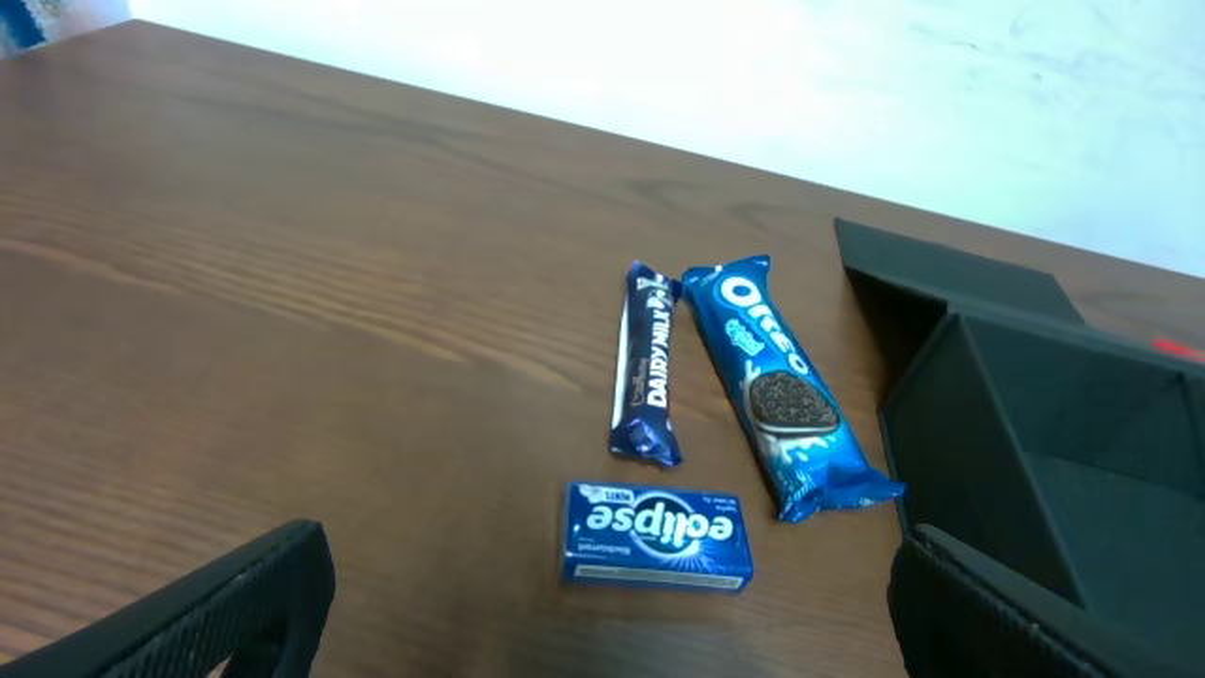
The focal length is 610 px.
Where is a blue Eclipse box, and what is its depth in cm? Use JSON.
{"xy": [659, 537], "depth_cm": 24.6}
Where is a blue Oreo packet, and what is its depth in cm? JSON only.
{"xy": [821, 477], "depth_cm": 27.0}
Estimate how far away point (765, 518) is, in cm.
28.9
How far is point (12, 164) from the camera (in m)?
0.384
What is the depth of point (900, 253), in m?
0.516
